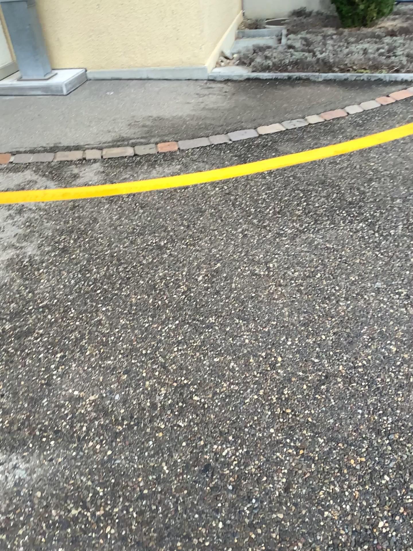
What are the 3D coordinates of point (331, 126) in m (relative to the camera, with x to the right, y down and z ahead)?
(1.07, -1.21, 3.88)

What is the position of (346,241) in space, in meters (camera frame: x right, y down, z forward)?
(0.78, -0.16, 2.54)

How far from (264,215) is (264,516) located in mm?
1779

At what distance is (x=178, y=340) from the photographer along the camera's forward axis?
1.98 metres

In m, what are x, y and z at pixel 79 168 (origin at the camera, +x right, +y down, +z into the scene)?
(-0.94, -0.76, 3.40)

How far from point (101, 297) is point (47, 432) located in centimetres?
74

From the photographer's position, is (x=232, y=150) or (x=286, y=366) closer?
(x=286, y=366)

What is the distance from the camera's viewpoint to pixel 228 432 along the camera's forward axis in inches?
63.5

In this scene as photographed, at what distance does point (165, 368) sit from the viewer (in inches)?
73.2

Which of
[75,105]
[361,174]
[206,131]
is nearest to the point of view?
[361,174]

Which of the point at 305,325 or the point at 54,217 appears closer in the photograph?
the point at 305,325

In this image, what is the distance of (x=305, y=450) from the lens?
1550mm

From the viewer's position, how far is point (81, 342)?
1.99m

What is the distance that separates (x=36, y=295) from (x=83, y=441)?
0.91 m

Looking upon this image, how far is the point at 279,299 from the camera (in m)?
2.17

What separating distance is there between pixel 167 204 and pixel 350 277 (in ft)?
4.08

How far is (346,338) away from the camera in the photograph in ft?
6.43

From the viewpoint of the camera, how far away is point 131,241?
8.52 feet

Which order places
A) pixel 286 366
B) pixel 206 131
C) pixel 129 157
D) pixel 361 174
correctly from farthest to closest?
pixel 206 131 → pixel 129 157 → pixel 361 174 → pixel 286 366

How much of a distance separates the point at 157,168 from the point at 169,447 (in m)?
2.25

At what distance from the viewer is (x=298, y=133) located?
378 cm

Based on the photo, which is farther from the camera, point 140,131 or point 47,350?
point 140,131

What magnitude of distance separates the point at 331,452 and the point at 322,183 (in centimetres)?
200
